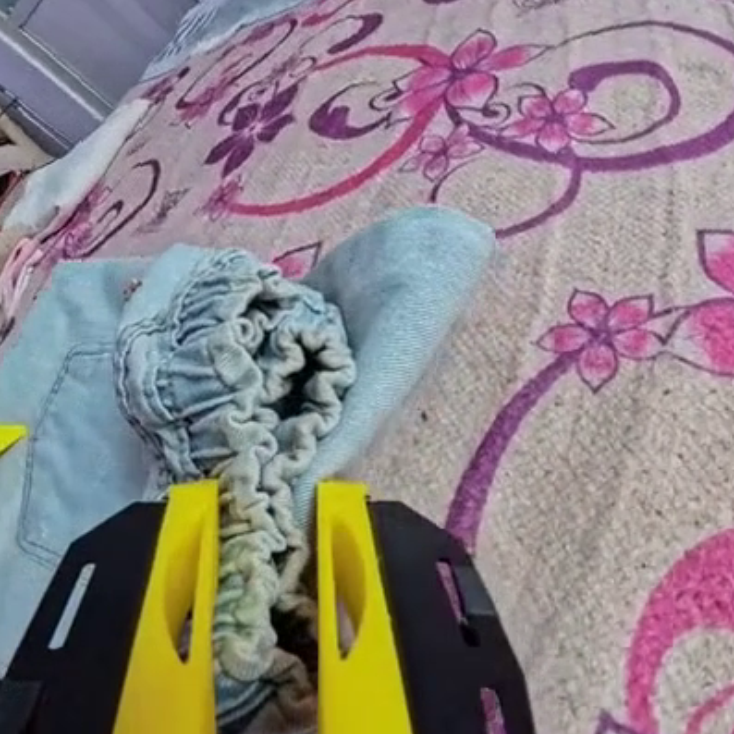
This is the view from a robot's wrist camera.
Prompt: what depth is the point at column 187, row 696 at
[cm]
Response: 6.0

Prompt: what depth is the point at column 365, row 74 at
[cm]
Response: 52.5

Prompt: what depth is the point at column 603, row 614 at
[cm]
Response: 17.0

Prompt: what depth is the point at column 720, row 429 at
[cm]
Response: 19.0

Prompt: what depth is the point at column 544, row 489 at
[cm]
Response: 21.2

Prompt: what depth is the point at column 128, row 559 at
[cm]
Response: 8.3

